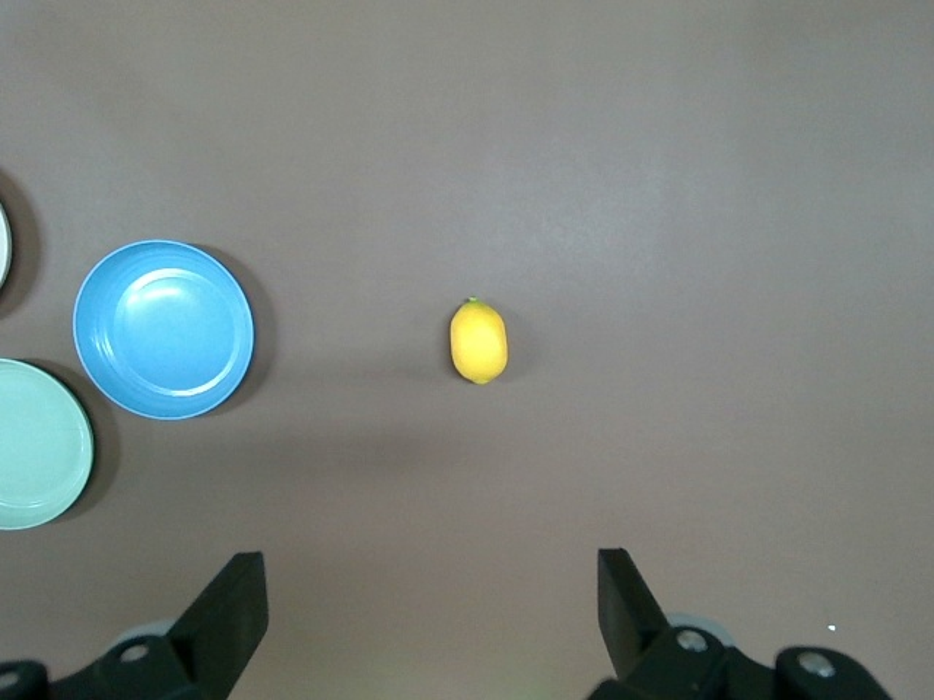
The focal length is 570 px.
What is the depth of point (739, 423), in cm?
65.0
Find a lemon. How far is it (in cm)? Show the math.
Location: (477, 328)
Edge pixels: (479, 301), (479, 384)
Span in the image = 384 − 301 = 83 px
Physical span ≈ 8.8 cm
Distance = focal length × physical span ÷ span in the image = 570 × 8.8 ÷ 83 = 60.4 cm
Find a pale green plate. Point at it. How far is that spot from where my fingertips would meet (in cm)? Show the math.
Where the fingertips would meet: at (433, 557), depth ≈ 16.4 cm
Pale green plate: at (47, 441), depth ≈ 64.2 cm
Forward = object depth − fingertip depth = 64.2 − 16.4 = 47.8 cm
Right of the fingertips ≈ -47.4 cm
Down from the fingertips ≈ 4.2 cm
Distance = √(forward² + right² + down²) = √(47.8² + (-47.4)² + 4.2²) = 67.4 cm
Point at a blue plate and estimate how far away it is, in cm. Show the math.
Location: (164, 320)
Edge pixels: (73, 330), (253, 330)
Span in the image = 253 − 73 = 180 px
Physical span ≈ 19.6 cm
Distance = focal length × physical span ÷ span in the image = 570 × 19.6 ÷ 180 = 62.1 cm
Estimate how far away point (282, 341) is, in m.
0.64
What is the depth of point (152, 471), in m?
0.66
